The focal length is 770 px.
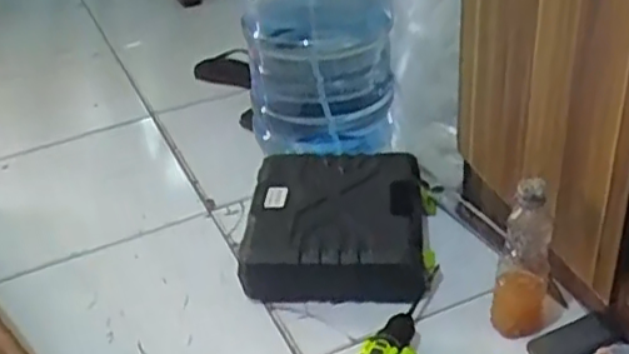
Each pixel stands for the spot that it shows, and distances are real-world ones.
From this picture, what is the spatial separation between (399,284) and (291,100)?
1.386 ft

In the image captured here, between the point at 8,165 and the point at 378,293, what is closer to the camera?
the point at 378,293

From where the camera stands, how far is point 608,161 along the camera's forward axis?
2.818 ft

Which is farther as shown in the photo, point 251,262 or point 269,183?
point 269,183

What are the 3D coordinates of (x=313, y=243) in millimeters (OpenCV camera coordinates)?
(-2, 93, 1074)

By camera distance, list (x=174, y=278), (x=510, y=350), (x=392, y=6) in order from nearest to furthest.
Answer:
(x=510, y=350)
(x=174, y=278)
(x=392, y=6)

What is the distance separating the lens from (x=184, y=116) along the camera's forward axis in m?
1.58

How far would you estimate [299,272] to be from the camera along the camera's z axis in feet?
3.51

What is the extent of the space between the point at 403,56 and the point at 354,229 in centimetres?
36.6

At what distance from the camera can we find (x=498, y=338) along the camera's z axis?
1.03 m

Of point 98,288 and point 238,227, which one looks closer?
point 98,288

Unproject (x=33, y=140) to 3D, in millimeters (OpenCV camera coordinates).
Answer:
(-508, -65, 1387)

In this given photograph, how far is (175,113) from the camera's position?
157.0cm

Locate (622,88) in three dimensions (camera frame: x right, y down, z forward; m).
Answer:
(0.326, -0.094, 0.808)

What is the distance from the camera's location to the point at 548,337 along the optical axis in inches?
39.74

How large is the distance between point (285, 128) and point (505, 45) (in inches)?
19.52

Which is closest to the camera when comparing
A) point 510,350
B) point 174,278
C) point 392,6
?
point 510,350

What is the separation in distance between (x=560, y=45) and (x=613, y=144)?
0.14m

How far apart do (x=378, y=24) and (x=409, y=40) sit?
0.06 metres

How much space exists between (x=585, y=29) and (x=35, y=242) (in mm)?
969

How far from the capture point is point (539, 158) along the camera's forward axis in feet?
3.24

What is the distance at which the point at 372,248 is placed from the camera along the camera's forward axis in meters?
1.09

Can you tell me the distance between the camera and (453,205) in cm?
129.2
